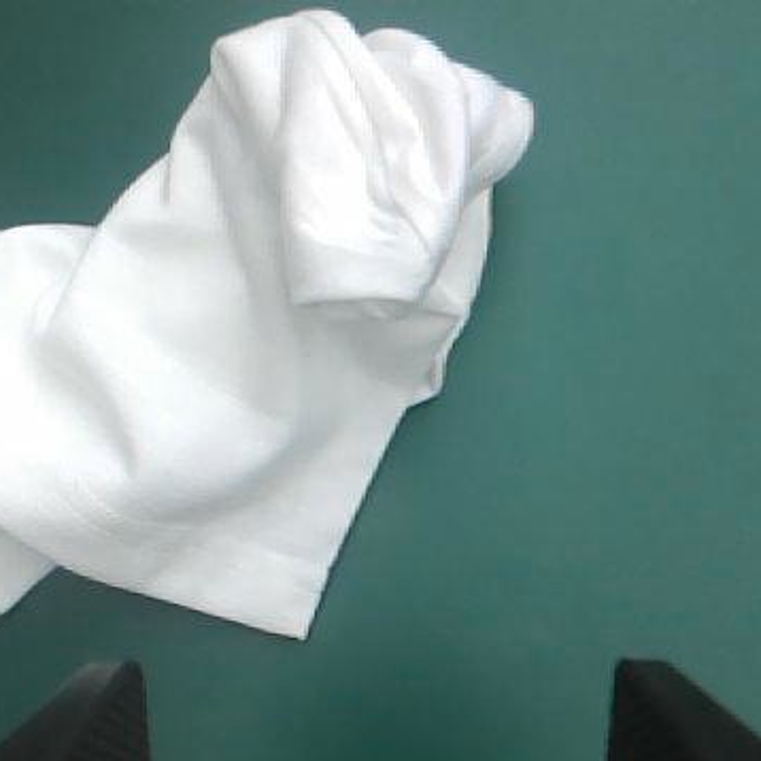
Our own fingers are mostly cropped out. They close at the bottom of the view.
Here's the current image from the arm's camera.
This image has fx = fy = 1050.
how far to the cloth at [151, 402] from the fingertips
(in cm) Approximately 15.9cm.
